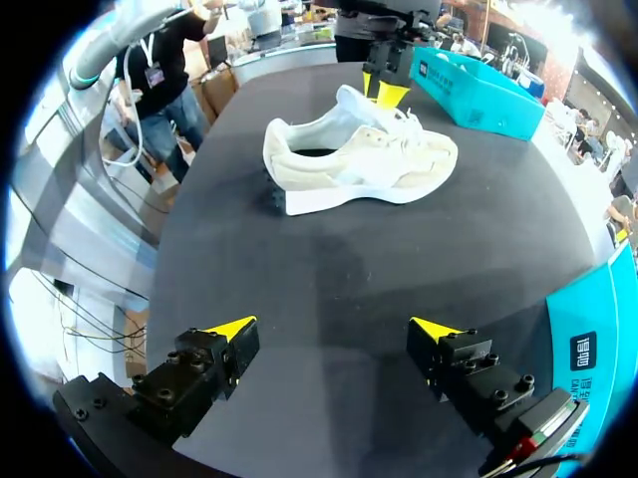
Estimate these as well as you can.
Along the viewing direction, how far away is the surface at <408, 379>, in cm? Depth: 18.5 cm.
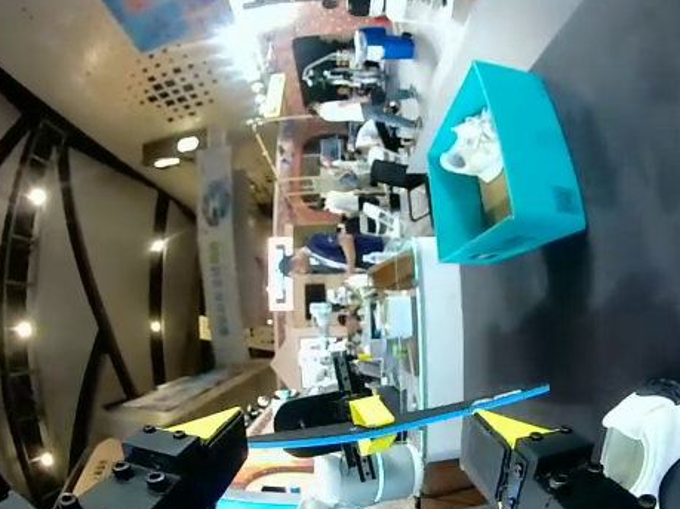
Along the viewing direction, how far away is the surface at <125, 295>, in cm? Depth: 508.6 cm.
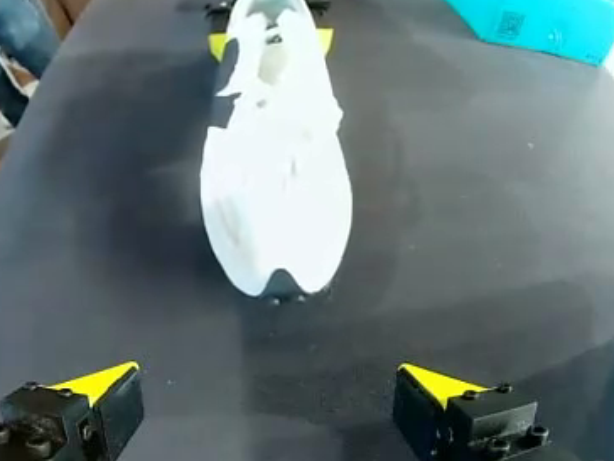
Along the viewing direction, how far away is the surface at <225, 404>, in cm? Depth: 20.7 cm.
